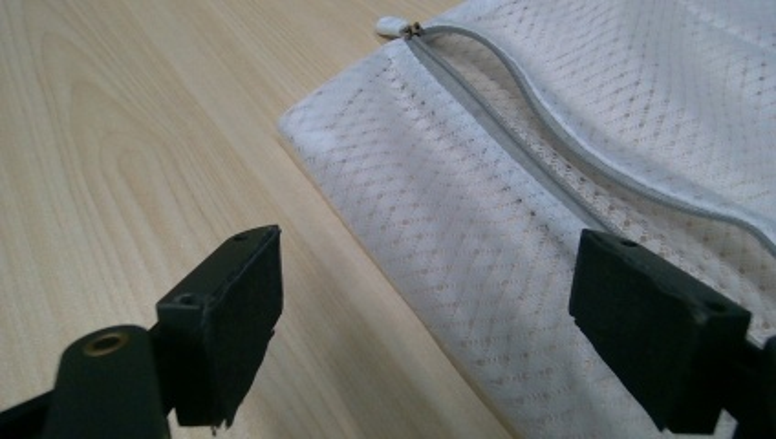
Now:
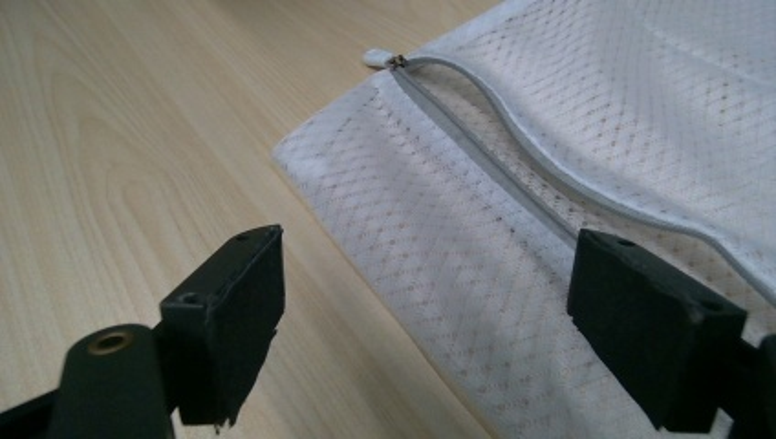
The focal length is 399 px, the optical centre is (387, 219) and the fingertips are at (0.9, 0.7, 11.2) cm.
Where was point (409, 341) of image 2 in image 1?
[421, 327]
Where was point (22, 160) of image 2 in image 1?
[10, 124]
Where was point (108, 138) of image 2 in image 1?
[102, 103]
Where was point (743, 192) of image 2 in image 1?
out of view
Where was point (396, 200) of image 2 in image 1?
[410, 177]
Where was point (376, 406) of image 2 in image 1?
[385, 395]
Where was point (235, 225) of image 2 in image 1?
[236, 200]
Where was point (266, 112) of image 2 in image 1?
[271, 80]
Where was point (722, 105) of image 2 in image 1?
[759, 86]
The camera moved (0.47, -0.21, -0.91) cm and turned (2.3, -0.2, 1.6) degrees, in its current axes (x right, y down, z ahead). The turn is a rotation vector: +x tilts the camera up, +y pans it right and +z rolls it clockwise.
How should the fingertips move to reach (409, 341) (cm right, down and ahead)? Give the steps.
Match in image 1: (421, 327)
Lens distortion: small
With the camera's turn undone = (421, 327) rotated by (-2.3, 0.2, -1.6) degrees = (426, 343)
Shift in x = 426 - 409 = 17 px
Pixels from centre = 426 - 387 = 39 px
Depth = (focal length * move right - pixels from centre * move ahead) / shift = (399 * 0.47 - 39 * (-0.91)) / 17 = (187.53 - (-35.49)) / 17 = 223.02 / 17 = 13.1 cm
Right of the camera = (x - centre x) * depth / focal length = (409 - 387) * 13.1 / 399 = 0.7 cm
Down from the camera = (y - centre y) * depth / focal length = (341 - 219) * 13.1 / 399 = 4.0 cm
From the fingertips = (right, down, depth) - fingertips = (0.7, 4.0, 13.1) - (0.9, 0.7, 11.2) = (-0.2, 3.3, 1.9) cm
If I closed now, would that point be between the fingertips? no
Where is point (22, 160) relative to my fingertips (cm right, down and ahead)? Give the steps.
Match in image 1: (10, 124)
Lens distortion: small
With the camera's turn undone = (10, 124) rotated by (-2.3, 0.2, -1.6) degrees = (13, 151)
Shift in x = 13 - 22 = -9 px, too small to triangulate
Estimated depth ~ 17.6 cm
Right of the camera = (x - centre x) * depth / focal length = (22 - 387) * 17.6 / 399 = -16.1 cm
Down from the camera = (y - centre y) * depth / focal length = (160 - 219) * 17.6 / 399 = -2.6 cm
From the fingertips = (right, down, depth) - fingertips = (-16.1, -2.6, 17.6) - (0.9, 0.7, 11.2) = (-17.0, -3.3, 6.4) cm
If I closed now, would that point be between the fingertips? no
